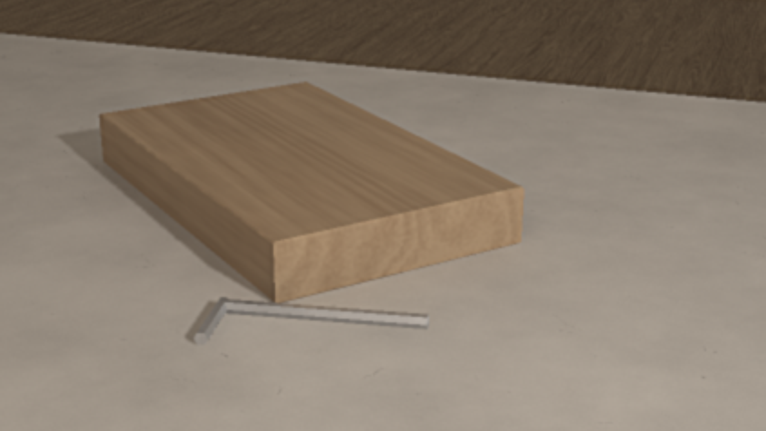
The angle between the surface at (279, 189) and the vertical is 90 deg.
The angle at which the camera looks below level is 22 deg.
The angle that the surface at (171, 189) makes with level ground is 90 deg.
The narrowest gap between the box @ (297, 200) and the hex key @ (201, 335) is 0.006 m.
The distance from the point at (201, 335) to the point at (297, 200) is 0.090 m.
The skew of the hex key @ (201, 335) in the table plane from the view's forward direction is 81 deg.
